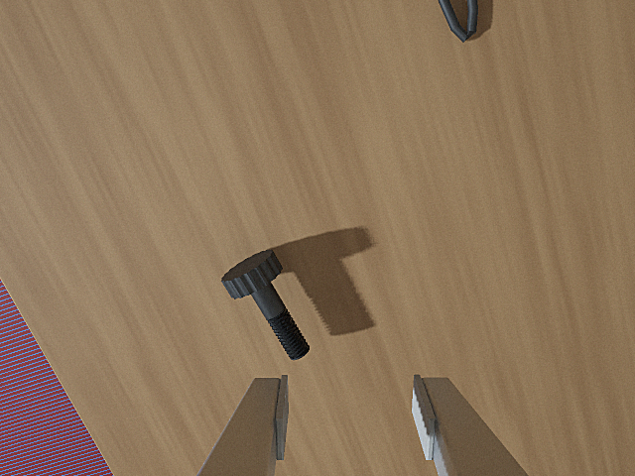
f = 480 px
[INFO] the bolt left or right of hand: Left.
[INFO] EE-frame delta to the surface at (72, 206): 11.1 cm left, then 2.6 cm up, then 9.5 cm forward.
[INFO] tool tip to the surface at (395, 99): 11.7 cm.
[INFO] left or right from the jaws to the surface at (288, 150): Left.
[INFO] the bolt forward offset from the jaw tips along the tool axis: 7.7 cm.
